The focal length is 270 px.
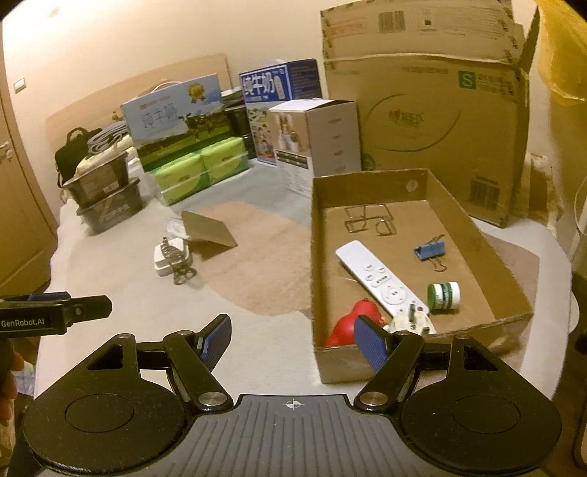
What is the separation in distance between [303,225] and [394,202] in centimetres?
17.4

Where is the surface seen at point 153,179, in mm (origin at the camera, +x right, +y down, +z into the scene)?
(-346, -187, 607)

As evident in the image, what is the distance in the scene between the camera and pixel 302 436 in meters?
0.046

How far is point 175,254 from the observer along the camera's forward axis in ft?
1.301

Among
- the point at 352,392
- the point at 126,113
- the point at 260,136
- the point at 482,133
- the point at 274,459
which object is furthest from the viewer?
the point at 260,136

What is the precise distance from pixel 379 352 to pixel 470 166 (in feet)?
1.364

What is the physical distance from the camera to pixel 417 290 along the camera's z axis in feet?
1.024

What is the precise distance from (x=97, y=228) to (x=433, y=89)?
82.9 cm

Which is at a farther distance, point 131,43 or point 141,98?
point 131,43

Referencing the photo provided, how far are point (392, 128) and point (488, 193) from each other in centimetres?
21.1

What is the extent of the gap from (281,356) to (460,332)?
0.179 meters

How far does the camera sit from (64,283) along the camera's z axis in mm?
455

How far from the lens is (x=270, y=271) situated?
0.386 metres

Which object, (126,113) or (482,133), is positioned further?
(126,113)

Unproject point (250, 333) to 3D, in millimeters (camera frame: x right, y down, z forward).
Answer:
(-49, 92, 306)

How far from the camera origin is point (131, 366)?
6.4 centimetres

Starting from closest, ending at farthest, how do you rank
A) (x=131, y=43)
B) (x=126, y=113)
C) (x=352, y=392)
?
(x=352, y=392)
(x=126, y=113)
(x=131, y=43)

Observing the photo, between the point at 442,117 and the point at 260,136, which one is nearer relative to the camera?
the point at 442,117

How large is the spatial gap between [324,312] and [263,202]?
0.323 m

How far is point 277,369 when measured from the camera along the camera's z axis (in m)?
0.264

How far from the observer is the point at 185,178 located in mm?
638

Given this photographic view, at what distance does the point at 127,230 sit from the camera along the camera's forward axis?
23.25 inches

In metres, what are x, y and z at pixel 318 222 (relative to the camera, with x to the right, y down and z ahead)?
(0.039, -0.047, 0.404)
